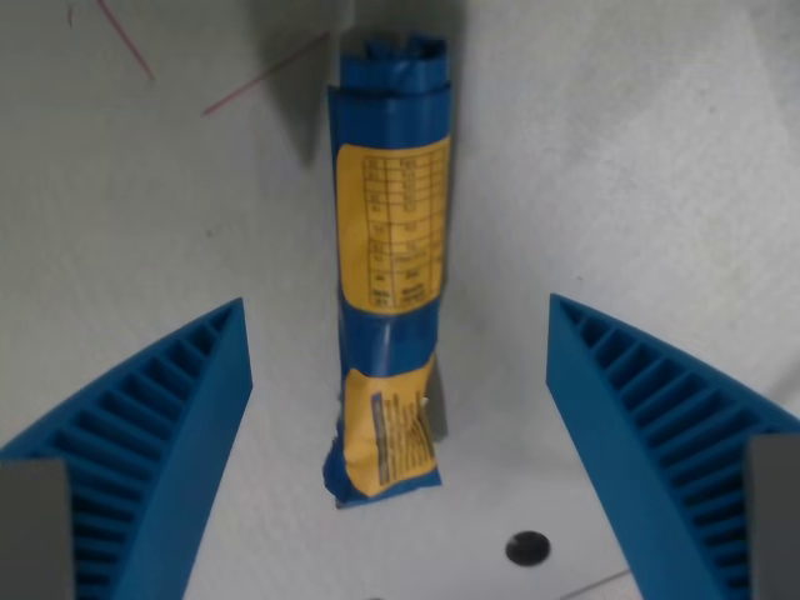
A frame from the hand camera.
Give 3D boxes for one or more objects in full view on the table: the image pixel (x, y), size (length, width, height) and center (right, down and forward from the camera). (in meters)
- blue and yellow packet: [390, 110]; [0.149, 0.037, 0.036]; [-0.005, -0.003, 0.241] m

